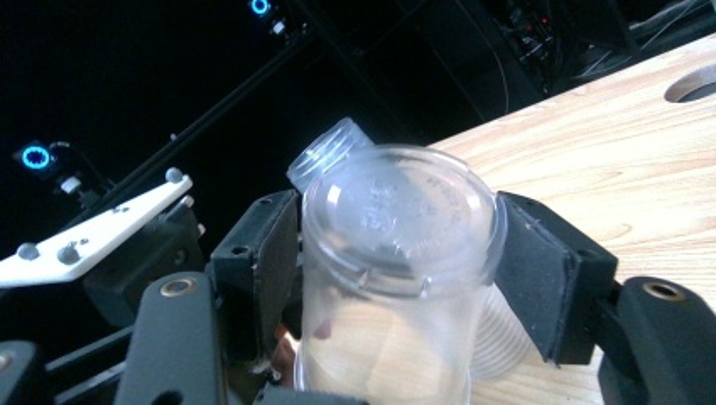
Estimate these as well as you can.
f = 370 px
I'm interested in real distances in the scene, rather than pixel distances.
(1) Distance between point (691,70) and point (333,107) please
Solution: 1233 millimeters
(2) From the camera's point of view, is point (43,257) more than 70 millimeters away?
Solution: Yes
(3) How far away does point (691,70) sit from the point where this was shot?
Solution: 331 millimeters
